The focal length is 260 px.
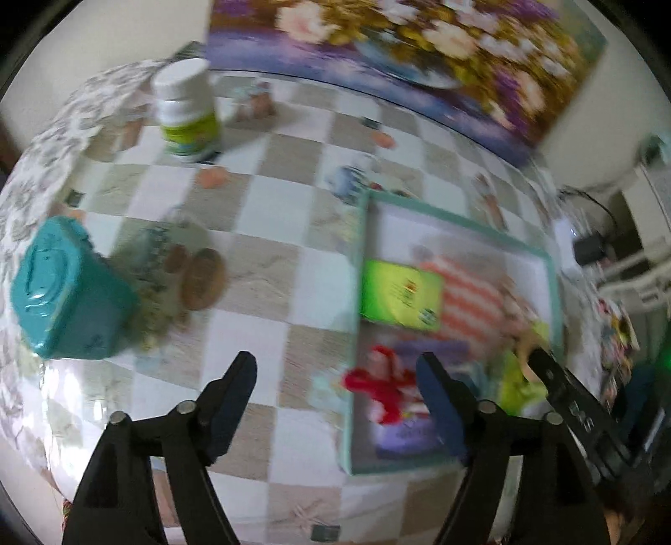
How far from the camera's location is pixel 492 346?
0.19 m

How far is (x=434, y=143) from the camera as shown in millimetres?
306

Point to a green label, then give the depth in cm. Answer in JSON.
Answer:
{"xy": [190, 134], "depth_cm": 17.8}

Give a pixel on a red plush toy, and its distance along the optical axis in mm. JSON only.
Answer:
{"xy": [378, 386], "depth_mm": 147}

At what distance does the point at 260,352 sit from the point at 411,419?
12.7 centimetres

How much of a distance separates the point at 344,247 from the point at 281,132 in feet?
0.52

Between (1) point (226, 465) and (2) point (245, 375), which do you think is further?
(1) point (226, 465)

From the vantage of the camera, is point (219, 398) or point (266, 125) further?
point (266, 125)

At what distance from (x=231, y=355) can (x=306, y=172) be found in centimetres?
18.6

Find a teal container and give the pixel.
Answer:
(63, 294)

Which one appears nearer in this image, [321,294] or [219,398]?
[219,398]

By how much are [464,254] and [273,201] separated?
0.21m

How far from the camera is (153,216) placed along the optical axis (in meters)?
0.19

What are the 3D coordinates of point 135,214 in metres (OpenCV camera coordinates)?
(-0.194, -0.072, 0.189)

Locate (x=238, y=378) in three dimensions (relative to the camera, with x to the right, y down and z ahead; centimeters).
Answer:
(-3.6, 3.4, 8.9)

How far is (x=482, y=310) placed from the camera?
0.18 meters

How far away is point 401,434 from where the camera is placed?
0.17 meters

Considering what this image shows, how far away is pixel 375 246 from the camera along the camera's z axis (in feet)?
0.76

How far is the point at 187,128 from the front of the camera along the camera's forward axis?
0.17 meters

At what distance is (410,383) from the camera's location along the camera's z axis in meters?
0.15

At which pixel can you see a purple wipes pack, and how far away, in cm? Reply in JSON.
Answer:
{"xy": [411, 432], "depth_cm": 17.4}
